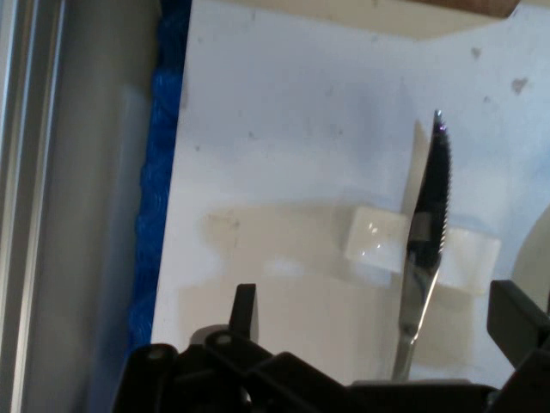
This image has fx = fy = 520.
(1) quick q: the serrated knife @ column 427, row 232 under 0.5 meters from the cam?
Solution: yes
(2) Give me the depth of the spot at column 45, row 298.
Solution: about 0.431 meters
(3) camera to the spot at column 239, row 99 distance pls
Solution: about 0.306 meters
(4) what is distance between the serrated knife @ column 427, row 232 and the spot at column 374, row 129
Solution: about 0.064 meters
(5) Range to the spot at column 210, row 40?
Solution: about 0.310 meters
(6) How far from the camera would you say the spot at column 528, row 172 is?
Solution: about 0.270 meters
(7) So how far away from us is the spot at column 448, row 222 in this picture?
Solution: about 0.280 meters
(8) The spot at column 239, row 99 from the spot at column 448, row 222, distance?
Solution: about 0.137 meters
